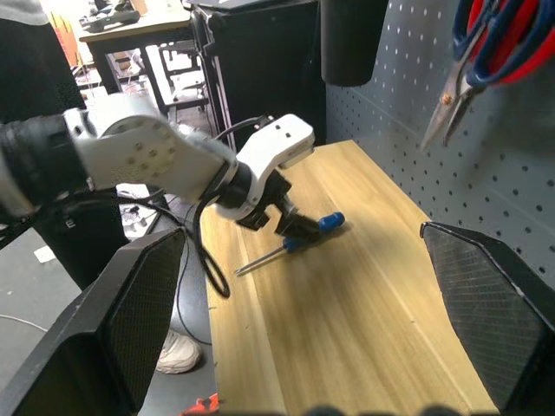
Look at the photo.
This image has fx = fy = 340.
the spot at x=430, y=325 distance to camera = 0.313 m
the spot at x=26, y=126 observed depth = 0.220 m
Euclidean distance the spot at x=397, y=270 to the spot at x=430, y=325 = 0.069 m
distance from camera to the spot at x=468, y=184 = 0.364 m
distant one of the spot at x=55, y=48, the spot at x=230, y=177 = the spot at x=55, y=48
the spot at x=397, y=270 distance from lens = 0.369 m
